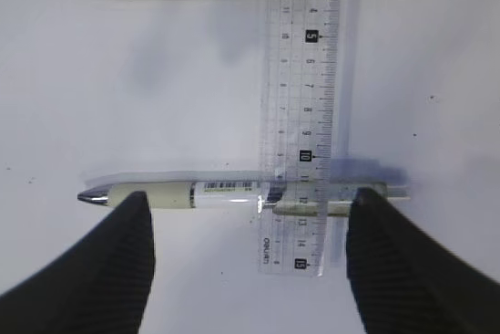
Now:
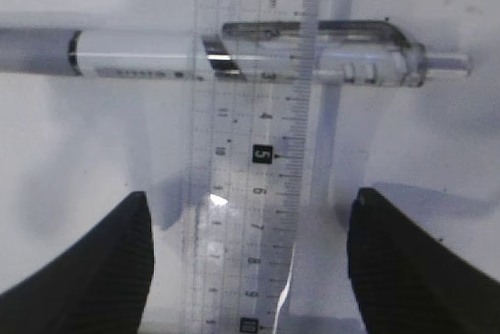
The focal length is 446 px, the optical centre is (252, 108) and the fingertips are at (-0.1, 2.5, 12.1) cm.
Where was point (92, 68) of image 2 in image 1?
out of view
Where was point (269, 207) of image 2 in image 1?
[316, 72]
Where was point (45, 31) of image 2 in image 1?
out of view
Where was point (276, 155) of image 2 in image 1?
[320, 36]
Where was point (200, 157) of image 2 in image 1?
[272, 41]
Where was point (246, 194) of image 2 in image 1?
[301, 64]
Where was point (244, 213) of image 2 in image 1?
[300, 77]
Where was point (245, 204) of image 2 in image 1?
[301, 71]
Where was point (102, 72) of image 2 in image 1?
out of view
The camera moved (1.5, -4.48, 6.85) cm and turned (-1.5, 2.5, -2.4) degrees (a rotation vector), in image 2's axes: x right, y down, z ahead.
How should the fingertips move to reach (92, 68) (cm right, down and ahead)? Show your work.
Same point in image 1: out of view, so can't triangulate
Depth ~ 11.1 cm
Right of the camera = (x - centre x) * depth / focal length = (92 - 252) * 11.1 / 446 = -4.0 cm
Down from the camera = (y - centre y) * depth / focal length = (68 - 108) * 11.1 / 446 = -1.0 cm
From the fingertips = (right, down, depth) - fingertips = (-4.0, -1.0, 11.1) - (-0.1, 2.5, 12.1) = (-3.9, -3.5, -1.0) cm
Would the fingertips close on that exact spot? no
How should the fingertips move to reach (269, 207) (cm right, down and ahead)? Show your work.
Same point in image 1: (316, 72)
Lens distortion: small
Without the rotation = (316, 72) rotated by (1.5, -2.5, 2.4) degrees = (298, 63)
Parallax in y = 63 - 207 = -144 px
Pixels from centre = 63 - 108 = -45 px
Depth = (focal length * move down - pixels from centre * move ahead) / parallax = (446 * (-4.48) - (-45) * 6.85) / (-144) = (-1998.08 - (-308.25)) / (-144) = -1689.83 / (-144) = 11.7 cm
Right of the camera = (x - centre x) * depth / focal length = (269 - 252) * 11.7 / 446 = 0.4 cm
Down from the camera = (y - centre y) * depth / focal length = (207 - 108) * 11.7 / 446 = 2.6 cm
From the fingertips = (right, down, depth) - fingertips = (0.4, 2.6, 11.7) - (-0.1, 2.5, 12.1) = (0.5, 0.1, -0.4) cm
Would the fingertips close on that exact spot? yes
